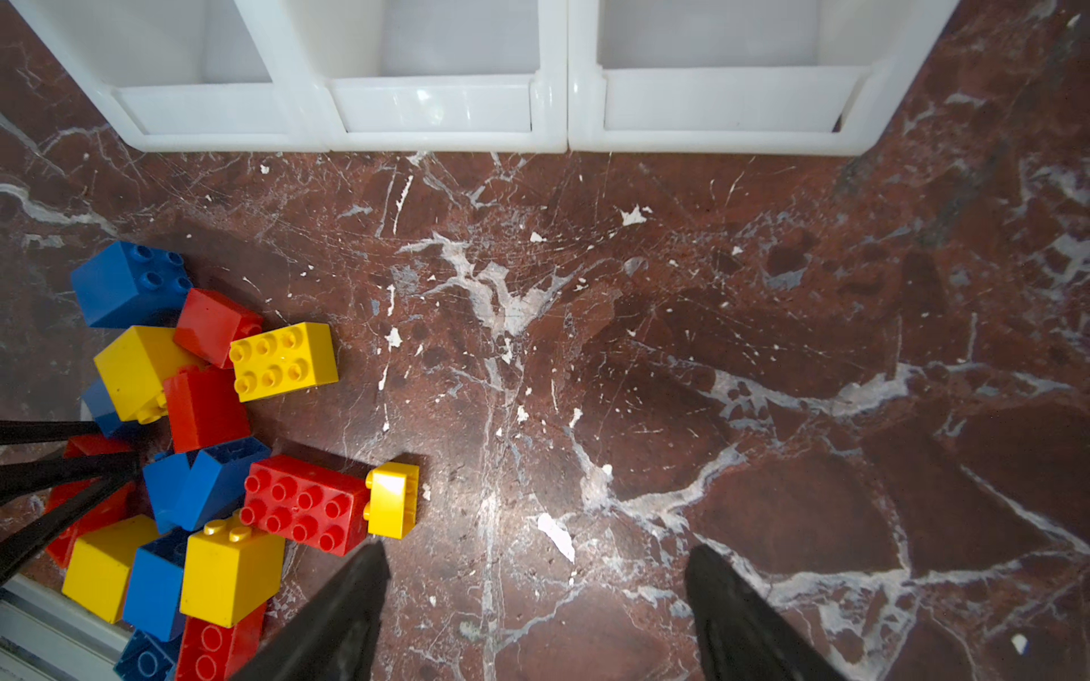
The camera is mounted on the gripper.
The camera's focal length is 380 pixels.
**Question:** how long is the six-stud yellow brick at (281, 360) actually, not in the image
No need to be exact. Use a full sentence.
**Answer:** Tip to tip, the six-stud yellow brick at (281, 360) measures about 5 cm.

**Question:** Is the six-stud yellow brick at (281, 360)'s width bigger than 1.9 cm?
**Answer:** yes

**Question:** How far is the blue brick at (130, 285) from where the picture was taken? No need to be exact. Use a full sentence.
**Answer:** The distance between the camera and the blue brick at (130, 285) comes out to 21 cm.

